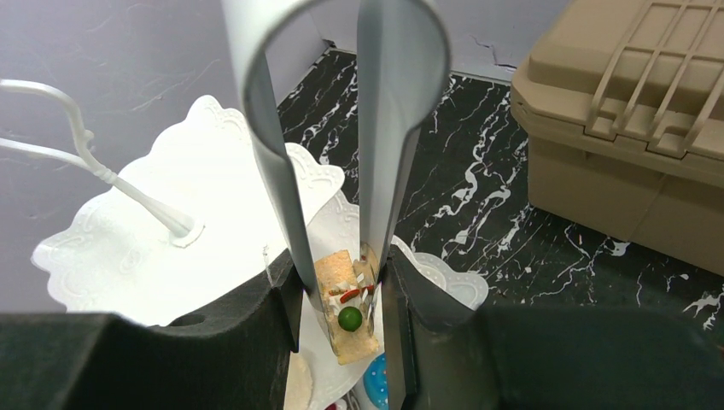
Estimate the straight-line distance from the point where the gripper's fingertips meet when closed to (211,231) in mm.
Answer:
90

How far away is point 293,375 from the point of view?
24.8 cm

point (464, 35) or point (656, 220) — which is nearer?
point (656, 220)

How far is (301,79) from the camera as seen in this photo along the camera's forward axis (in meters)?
0.706

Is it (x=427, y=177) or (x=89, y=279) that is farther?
(x=427, y=177)

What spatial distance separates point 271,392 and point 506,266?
0.358 m

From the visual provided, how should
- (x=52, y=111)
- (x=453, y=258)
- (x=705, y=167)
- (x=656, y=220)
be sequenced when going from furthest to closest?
(x=52, y=111) → (x=453, y=258) → (x=656, y=220) → (x=705, y=167)

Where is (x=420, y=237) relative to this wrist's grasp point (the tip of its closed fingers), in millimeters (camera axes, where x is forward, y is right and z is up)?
(302, 78, -17)

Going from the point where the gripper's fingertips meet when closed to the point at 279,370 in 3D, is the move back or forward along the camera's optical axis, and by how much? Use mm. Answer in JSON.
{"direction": "back", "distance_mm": 49}

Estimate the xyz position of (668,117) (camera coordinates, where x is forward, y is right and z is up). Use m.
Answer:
(0.228, 0.190, 0.057)

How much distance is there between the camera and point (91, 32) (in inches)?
18.79

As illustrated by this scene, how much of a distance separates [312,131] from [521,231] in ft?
1.188

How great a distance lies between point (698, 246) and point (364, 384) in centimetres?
31.8

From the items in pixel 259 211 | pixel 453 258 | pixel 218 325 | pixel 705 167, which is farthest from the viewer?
pixel 453 258

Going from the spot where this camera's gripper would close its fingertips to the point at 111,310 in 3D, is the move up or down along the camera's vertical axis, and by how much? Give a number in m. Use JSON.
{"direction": "down", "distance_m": 0.036}

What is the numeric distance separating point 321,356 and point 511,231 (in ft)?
0.879

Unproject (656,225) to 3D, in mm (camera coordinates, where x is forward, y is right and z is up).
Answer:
(324, 260, -15)

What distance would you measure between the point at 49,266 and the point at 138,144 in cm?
41.1

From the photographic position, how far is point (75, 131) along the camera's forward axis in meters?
0.144

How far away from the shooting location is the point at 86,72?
0.488 m

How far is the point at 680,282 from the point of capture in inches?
13.56

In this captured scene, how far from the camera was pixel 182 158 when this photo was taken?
0.777 feet

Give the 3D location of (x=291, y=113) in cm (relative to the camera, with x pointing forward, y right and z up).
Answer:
(66.0, -12.7, 17.0)

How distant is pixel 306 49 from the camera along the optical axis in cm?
75.4

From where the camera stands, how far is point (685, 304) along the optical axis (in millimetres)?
334

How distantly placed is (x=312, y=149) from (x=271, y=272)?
1.636 ft

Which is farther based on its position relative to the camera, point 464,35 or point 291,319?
point 464,35
